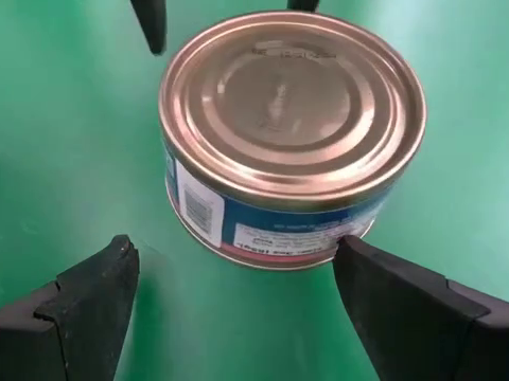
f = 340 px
> side-to-side offset of the blue-labelled salmon can at x=293, y=107 from fingertips
Answer in a sentence.
To be in line with the blue-labelled salmon can at x=293, y=107, the fingertips should slide 0.015 meters right.
> Up or down, and how much, to bring the fingers in line with the blue-labelled salmon can at x=293, y=107 in the wrist camera picture? Answer in a sentence.
According to the wrist camera, the blue-labelled salmon can at x=293, y=107 sits relative to the claw's center line at 0.045 meters up.
> What's the z-distance of the blue-labelled salmon can at x=293, y=107 from the camera? Answer in a sentence.
The depth at the blue-labelled salmon can at x=293, y=107 is 0.095 meters.
